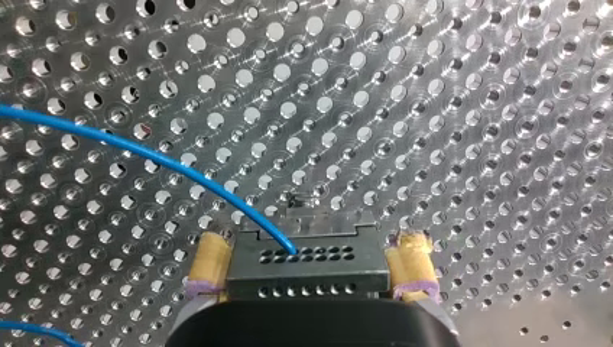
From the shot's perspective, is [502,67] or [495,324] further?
[495,324]

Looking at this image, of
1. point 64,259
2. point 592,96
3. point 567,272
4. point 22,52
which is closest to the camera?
point 22,52

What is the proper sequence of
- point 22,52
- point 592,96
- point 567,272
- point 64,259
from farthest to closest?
1. point 567,272
2. point 64,259
3. point 592,96
4. point 22,52

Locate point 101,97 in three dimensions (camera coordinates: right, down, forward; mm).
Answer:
(-106, -45, 224)

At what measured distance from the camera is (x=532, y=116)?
23.9 cm

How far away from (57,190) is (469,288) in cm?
25.6

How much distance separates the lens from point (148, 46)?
8.45 inches

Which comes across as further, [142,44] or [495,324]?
[495,324]

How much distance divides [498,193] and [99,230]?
0.234m

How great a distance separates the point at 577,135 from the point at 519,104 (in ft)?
0.135

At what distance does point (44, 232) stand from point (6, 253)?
3.1 centimetres

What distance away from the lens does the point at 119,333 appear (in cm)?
28.2

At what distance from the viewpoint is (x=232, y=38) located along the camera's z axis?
214 mm

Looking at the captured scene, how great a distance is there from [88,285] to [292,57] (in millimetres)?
185

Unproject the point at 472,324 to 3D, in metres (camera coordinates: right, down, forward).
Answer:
(0.111, 0.094, 0.296)

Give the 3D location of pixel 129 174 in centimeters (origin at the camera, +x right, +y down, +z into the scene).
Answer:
(-9.9, -0.6, 24.0)

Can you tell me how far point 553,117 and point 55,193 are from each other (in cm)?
27.9

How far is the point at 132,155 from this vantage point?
23.7 centimetres

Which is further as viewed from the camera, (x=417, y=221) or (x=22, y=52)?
(x=417, y=221)

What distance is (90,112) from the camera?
226mm

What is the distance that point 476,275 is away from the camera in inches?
11.00

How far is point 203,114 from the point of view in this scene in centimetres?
22.9

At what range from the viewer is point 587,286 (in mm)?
286
